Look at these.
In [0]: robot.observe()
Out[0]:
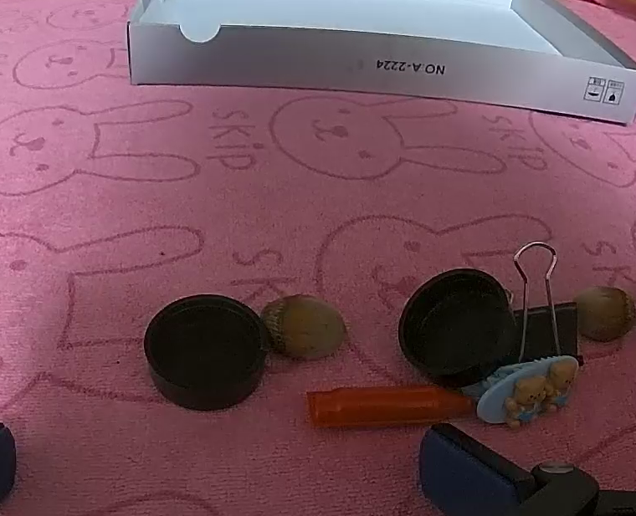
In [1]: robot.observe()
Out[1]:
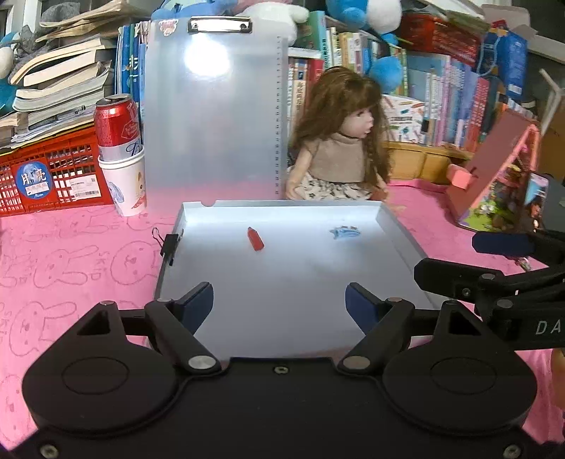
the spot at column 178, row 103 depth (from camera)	35 cm
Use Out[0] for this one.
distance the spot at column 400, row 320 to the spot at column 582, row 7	58 cm
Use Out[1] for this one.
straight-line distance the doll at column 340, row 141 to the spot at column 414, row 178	26 cm
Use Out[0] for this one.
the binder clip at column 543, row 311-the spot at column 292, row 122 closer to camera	the binder clip at column 543, row 311
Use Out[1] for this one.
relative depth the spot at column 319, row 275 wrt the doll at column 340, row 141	-10 cm
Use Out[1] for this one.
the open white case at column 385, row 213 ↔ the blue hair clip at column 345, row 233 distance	8 cm
